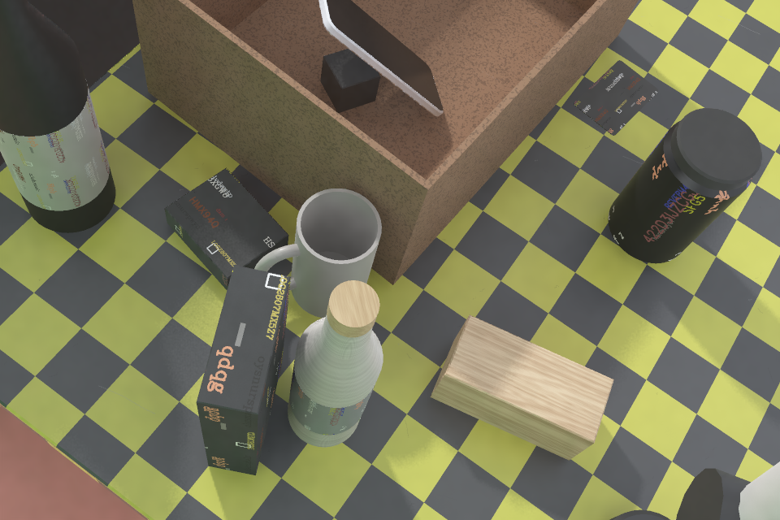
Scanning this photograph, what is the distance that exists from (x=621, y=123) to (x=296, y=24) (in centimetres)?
34.7

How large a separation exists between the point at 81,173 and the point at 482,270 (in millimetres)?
354

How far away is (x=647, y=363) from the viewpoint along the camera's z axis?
77.7 cm

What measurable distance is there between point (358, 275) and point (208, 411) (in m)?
0.190

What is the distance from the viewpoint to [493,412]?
70.4 cm

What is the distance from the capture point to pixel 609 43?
0.928 meters

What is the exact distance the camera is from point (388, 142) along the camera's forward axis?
83.5cm

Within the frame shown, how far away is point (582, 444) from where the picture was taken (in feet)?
2.246

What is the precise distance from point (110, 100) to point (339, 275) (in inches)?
12.22

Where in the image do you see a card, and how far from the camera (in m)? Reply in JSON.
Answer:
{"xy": [616, 97], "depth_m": 0.903}

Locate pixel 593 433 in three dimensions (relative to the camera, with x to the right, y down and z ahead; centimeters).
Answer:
(15.9, 13.5, 67.5)

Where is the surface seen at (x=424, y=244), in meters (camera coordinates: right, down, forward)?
(0.031, -0.014, 0.770)

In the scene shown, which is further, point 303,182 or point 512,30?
point 512,30

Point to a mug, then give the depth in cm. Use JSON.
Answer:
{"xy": [331, 236], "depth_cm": 74.9}

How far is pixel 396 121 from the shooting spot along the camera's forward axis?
0.847 metres

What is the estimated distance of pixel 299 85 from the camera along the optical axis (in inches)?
25.41

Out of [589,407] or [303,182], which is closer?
[589,407]

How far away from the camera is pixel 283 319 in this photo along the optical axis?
1.963ft

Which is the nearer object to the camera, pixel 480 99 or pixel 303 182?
pixel 303 182
